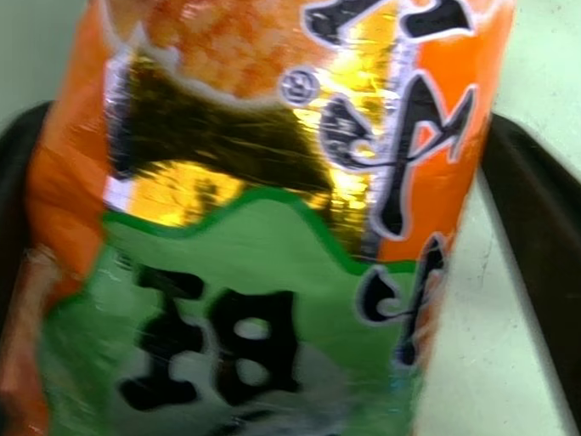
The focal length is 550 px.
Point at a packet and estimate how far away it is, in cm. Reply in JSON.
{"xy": [255, 160], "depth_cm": 7.2}
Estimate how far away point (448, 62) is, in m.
0.073
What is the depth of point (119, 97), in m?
0.070
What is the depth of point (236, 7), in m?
0.064
